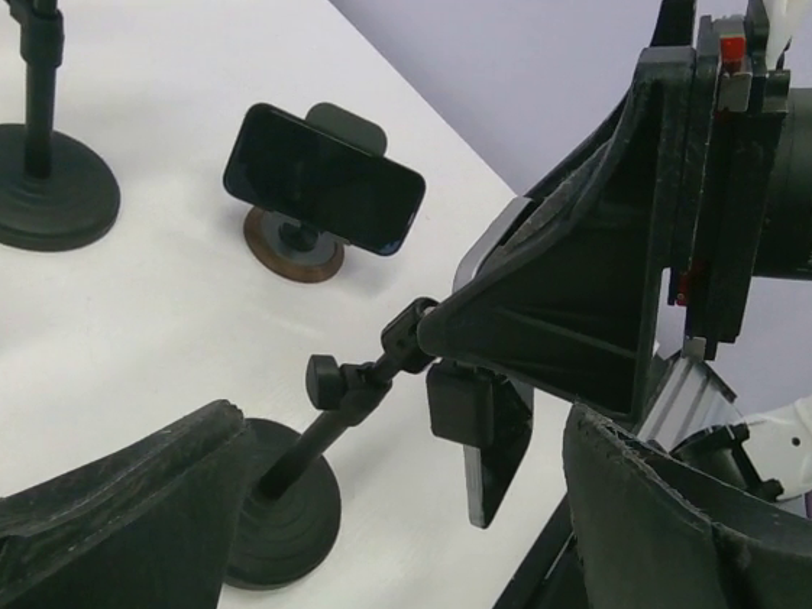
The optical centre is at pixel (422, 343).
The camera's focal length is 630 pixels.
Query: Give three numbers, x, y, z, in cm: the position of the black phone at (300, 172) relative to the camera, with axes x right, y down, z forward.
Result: -9.5, -13.2, 48.5
